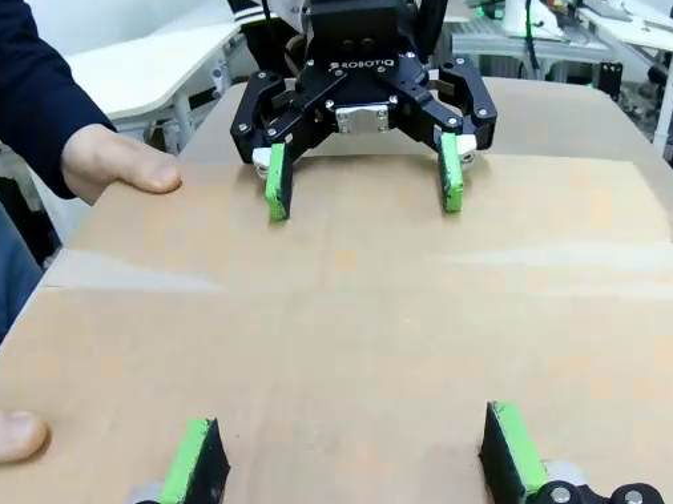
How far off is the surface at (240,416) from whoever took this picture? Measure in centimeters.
About 15.0 cm
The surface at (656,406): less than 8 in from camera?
Yes
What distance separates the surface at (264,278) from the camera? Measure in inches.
About 8.0 in
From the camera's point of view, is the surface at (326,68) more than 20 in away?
No
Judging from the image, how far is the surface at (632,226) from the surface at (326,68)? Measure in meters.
About 0.200 m
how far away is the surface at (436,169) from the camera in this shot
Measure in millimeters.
About 279 mm
